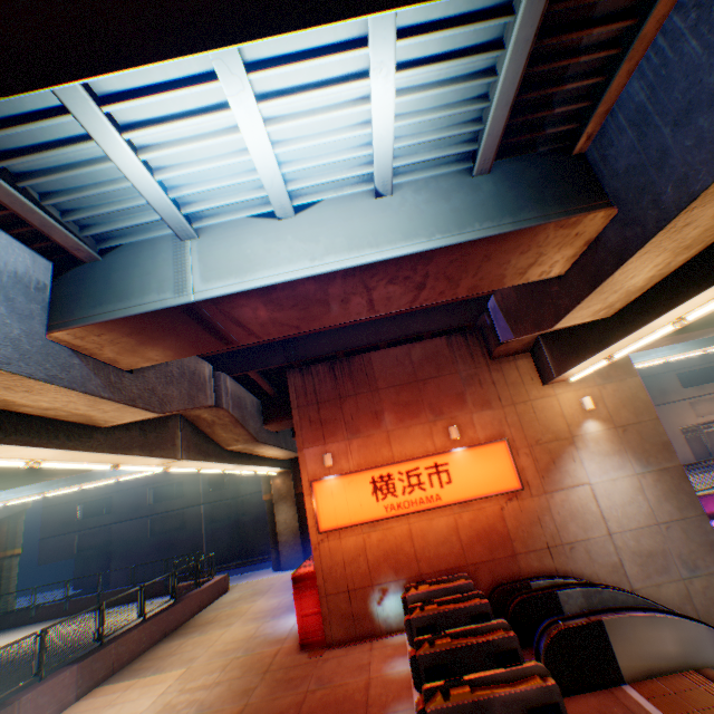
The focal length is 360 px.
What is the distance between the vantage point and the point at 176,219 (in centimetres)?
583

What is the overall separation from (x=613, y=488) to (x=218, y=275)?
43.0 ft

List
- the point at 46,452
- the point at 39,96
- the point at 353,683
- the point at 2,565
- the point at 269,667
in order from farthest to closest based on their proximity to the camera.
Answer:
the point at 2,565
the point at 269,667
the point at 353,683
the point at 46,452
the point at 39,96

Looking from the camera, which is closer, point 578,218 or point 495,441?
point 578,218

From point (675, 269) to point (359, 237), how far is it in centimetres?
592

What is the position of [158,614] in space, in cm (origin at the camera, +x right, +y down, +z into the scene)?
(-822, 1068, 1483)

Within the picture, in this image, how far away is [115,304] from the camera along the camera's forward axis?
19.8 feet

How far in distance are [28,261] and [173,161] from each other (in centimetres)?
306

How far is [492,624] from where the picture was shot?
279 inches

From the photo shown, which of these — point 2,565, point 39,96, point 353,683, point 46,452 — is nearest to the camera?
point 39,96

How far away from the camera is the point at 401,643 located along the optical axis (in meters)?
9.84

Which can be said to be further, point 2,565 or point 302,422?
point 2,565

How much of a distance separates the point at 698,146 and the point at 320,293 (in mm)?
5513

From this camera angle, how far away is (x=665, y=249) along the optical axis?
5781 mm

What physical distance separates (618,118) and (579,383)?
9.30 metres

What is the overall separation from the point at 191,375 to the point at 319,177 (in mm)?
7203

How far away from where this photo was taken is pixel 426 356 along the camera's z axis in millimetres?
13312

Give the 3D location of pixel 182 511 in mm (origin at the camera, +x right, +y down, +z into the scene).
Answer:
(-17484, 15473, 35750)

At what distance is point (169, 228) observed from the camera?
641 cm

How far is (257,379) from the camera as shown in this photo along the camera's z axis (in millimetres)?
14734

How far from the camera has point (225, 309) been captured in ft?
20.9

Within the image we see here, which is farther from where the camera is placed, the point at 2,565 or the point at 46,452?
the point at 2,565

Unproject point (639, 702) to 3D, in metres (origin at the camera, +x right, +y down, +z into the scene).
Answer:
(4.71, 5.75, 5.95)
